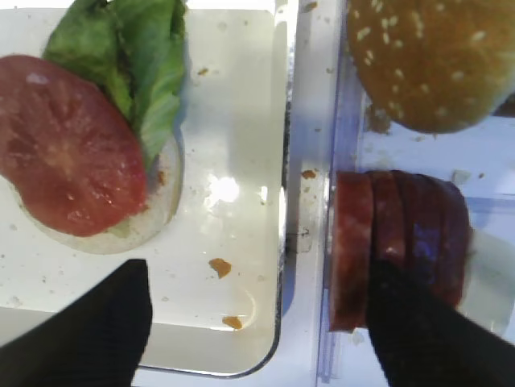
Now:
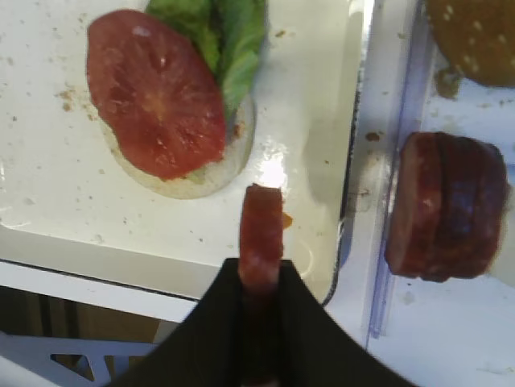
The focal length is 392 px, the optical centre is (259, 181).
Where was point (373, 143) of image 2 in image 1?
[310, 180]
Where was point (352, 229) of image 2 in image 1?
[295, 271]
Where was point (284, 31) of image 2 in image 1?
[207, 69]
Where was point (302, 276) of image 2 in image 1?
[245, 327]
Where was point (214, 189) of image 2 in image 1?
[141, 242]
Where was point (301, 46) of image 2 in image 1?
[225, 84]
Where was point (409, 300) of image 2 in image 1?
[358, 340]
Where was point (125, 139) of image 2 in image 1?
[30, 195]
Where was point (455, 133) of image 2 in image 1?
[390, 168]
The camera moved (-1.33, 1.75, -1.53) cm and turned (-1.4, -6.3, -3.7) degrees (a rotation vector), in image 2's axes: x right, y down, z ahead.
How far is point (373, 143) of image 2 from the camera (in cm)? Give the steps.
Match in image 1: (310, 180)
Lens distortion: small
With the camera's turn undone = (310, 180) rotated by (1.4, 6.3, 3.7) degrees = (355, 175)
Disparity in y = 175 - 143 = 32 px
Pixels from centre = 175 - 181 = -6 px
Depth = (focal length * move down - pixels from centre * move ahead) / disparity = (392 * 1.75 - (-6) * (-1.53)) / 32 = (686 - 9.18) / 32 = 676.82 / 32 = 21.2 cm
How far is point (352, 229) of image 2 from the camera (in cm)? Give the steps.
Match in image 1: (295, 271)
Lens distortion: small
With the camera's turn undone = (295, 271) rotated by (1.4, 6.3, 3.7) degrees = (333, 266)
Disparity in y = 266 - 229 = 37 px
Pixels from centre = 266 - 181 = 85 px
Depth = (focal length * move down - pixels from centre * move ahead) / disparity = (392 * 1.75 - 85 * (-1.53)) / 37 = (686 - (-130.05)) / 37 = 816.05 / 37 = 22.1 cm
